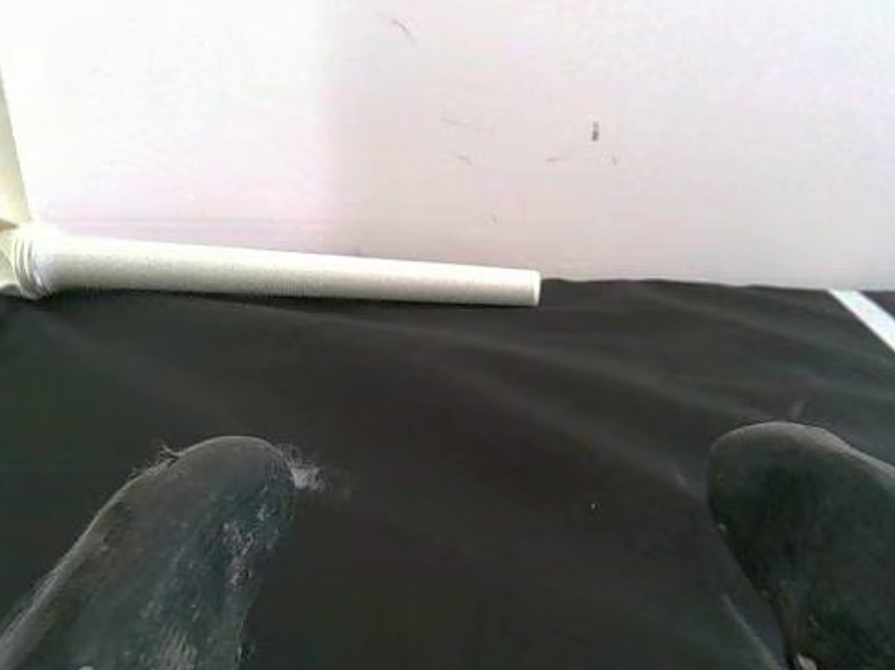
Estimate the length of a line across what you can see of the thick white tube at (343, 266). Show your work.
Real span ≈ 37.6 cm
Endpoints: (13, 260), (532, 271)
Span in pixels = sqrt((532 - 13)^2 + (271 - 260)^2) = 519 px
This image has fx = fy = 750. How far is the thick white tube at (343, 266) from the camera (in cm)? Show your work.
Distance from the camera = focal length * real span / span in pixels = 750 * 37.6 / 519 = 54.3 cm
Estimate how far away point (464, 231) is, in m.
0.61
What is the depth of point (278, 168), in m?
0.60
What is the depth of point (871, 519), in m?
0.07
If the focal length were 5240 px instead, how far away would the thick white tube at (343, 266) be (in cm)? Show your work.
Distance from the camera = focal length * real span / span in pixels = 5240 * 37.6 / 519 = 379.6 cm
